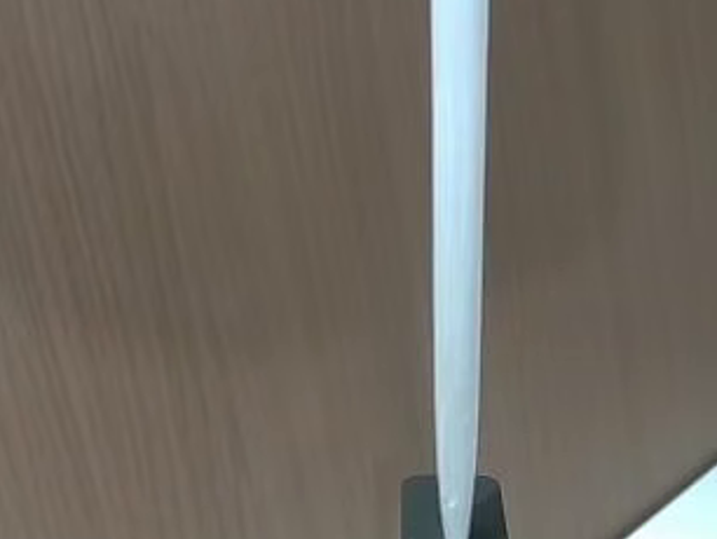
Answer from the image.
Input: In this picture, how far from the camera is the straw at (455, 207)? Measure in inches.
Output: 6.0 inches
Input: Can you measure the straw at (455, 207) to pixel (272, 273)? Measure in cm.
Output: 22.9 centimetres
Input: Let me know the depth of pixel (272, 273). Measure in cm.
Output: 37.5 centimetres
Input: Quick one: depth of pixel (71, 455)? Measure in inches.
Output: 12.7 inches
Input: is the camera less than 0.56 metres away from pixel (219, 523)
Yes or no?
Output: yes
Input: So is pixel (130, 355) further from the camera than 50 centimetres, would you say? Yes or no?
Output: no
